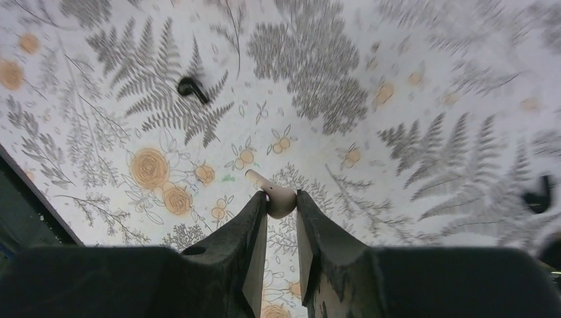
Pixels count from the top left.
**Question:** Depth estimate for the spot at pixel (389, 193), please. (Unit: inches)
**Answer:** 9.7 in.

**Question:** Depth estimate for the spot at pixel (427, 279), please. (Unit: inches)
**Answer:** 1.2 in.

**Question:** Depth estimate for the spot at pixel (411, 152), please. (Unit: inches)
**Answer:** 9.4 in.

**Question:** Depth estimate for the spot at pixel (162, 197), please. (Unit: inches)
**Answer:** 10.9 in.

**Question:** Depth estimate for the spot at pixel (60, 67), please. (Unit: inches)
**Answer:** 11.0 in.

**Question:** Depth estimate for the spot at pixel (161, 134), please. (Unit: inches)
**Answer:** 10.7 in.

